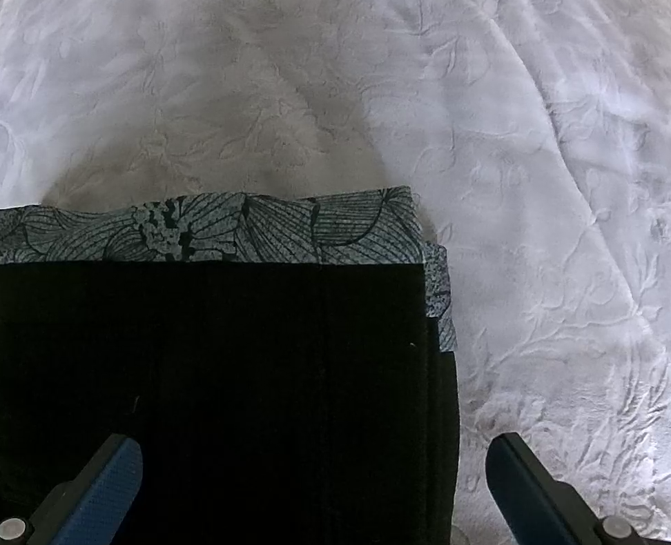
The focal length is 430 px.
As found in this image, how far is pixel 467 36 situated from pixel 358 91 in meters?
0.089

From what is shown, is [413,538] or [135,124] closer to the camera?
[413,538]

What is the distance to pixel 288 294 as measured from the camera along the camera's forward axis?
0.553ft

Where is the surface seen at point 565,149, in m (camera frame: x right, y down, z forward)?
(0.143, -0.080, 0.231)

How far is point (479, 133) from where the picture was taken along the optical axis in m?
0.233

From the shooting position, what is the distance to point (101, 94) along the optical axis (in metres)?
0.252

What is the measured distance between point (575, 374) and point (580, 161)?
0.425 ft

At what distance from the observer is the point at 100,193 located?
24.0 centimetres

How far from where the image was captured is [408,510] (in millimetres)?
145

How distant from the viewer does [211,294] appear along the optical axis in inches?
6.68

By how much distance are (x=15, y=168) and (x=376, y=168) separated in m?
0.267

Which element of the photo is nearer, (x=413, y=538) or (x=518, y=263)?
(x=413, y=538)

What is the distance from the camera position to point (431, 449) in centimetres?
16.0

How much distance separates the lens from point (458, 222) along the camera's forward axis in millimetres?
224

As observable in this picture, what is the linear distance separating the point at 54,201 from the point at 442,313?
25.5cm

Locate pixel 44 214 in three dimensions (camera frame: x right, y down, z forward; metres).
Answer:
(-0.156, -0.036, 0.191)

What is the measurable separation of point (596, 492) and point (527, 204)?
17.3 centimetres

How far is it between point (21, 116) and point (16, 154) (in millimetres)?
35

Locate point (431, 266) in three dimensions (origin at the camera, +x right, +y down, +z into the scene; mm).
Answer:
(45, -3, 197)

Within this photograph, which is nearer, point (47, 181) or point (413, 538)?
point (413, 538)

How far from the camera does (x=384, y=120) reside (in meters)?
0.236
